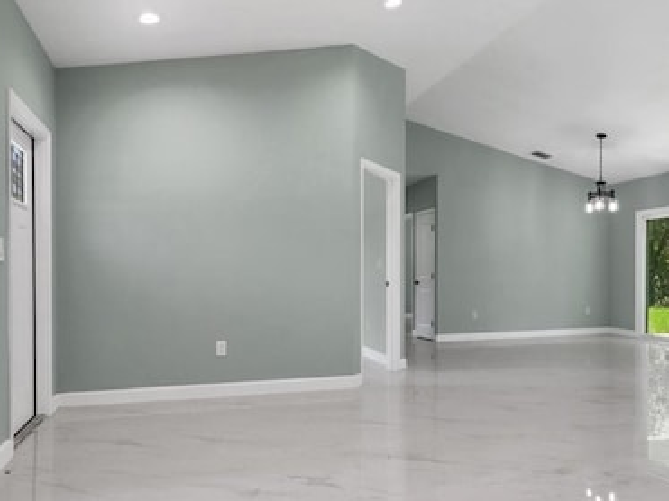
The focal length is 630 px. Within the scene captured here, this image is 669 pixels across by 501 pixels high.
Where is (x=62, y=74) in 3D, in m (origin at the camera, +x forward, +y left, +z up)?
(5.21, 2.16, 1.38)

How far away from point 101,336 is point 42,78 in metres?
1.98

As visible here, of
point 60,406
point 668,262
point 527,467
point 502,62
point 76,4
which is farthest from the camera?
point 668,262

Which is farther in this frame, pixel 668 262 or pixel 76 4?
pixel 668 262

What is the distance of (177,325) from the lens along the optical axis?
5261 mm

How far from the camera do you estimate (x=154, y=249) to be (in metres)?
5.26

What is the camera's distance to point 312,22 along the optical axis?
202 inches

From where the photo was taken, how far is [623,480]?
9.79 ft

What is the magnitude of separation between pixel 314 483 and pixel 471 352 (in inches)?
221

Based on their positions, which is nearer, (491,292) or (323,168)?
(323,168)

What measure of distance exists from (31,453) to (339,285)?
2795mm

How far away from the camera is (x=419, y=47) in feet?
20.0

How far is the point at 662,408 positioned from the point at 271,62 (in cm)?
427

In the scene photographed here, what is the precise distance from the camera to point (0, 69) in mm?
3664

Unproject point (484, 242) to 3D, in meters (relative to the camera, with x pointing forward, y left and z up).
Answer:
(9.76, -2.34, 0.11)

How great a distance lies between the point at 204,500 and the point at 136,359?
257cm

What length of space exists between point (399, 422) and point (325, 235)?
6.30 feet

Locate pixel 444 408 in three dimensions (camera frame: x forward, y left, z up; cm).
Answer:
(479, -86, -123)

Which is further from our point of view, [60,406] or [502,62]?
[502,62]

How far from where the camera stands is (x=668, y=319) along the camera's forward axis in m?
9.42

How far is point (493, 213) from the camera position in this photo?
983 cm

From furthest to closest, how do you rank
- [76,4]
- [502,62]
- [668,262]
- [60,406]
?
[668,262], [502,62], [60,406], [76,4]

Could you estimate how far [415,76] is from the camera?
697 cm
